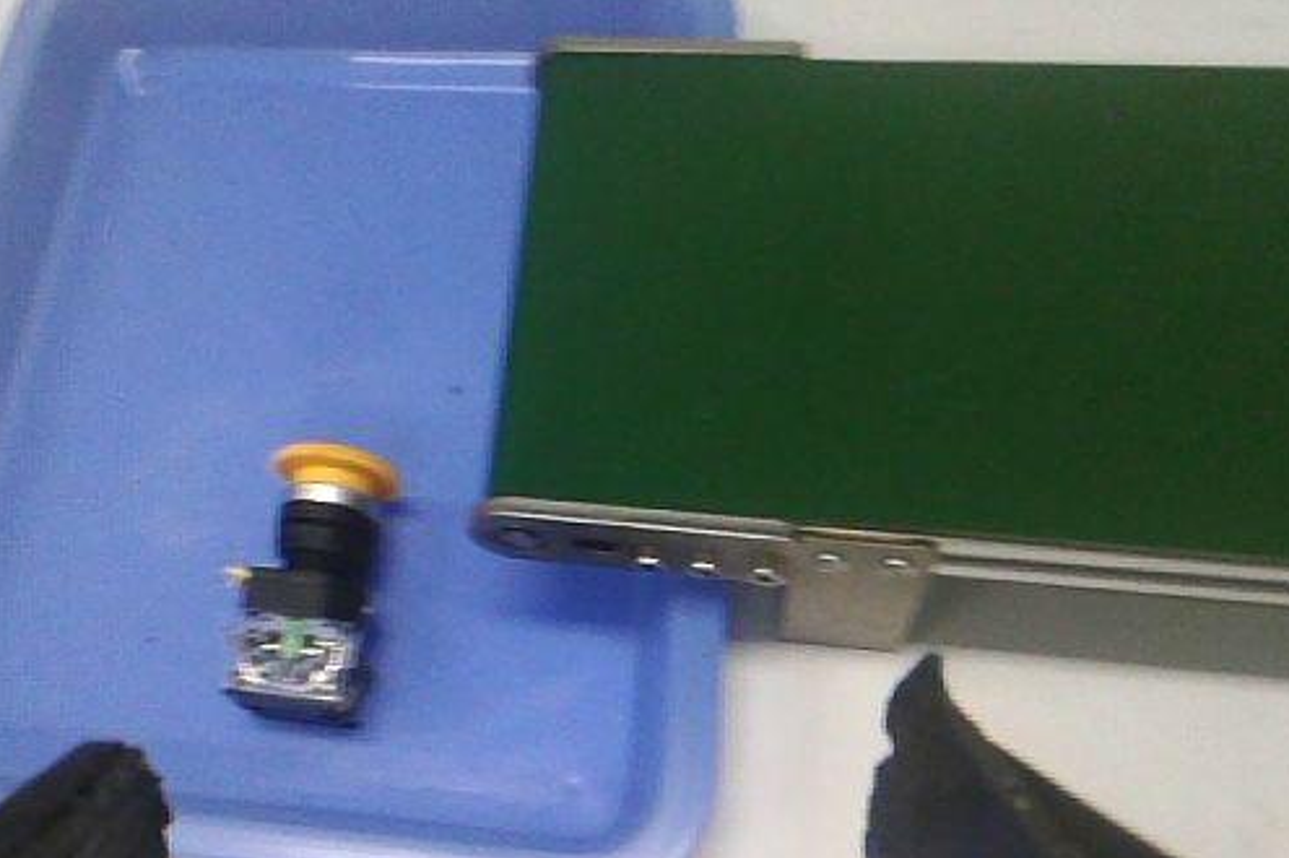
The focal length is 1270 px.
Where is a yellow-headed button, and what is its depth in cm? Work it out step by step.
Location: (362, 471)
Edges: (277, 455), (401, 480)
Apparent size = sqrt((401 - 277)^2 + (480 - 455)^2) = 126 px
Real size ≈ 3.7 cm
Distance = focal length * real size / apparent size = 1270 * 3.7 / 126 = 37.3 cm
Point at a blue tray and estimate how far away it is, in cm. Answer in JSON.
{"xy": [229, 240], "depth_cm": 44.4}
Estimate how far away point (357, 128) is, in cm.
46.0
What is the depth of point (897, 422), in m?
0.32
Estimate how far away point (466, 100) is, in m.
0.46
